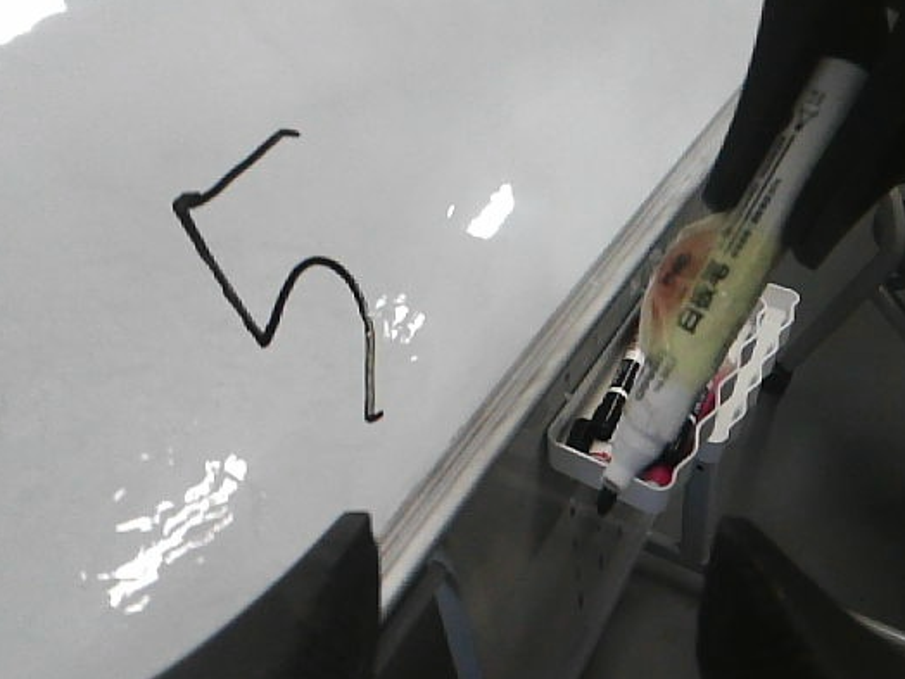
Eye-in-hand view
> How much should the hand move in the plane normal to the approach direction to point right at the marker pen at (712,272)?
Right: 4.3 cm, up: 1.2 cm
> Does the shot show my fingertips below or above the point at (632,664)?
Above
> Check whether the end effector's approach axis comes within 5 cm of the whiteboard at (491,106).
Yes
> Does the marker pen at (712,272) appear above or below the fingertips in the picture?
Above
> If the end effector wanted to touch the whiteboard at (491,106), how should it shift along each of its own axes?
Left: 2.1 cm, up: 2.9 cm, forward: 33.1 cm
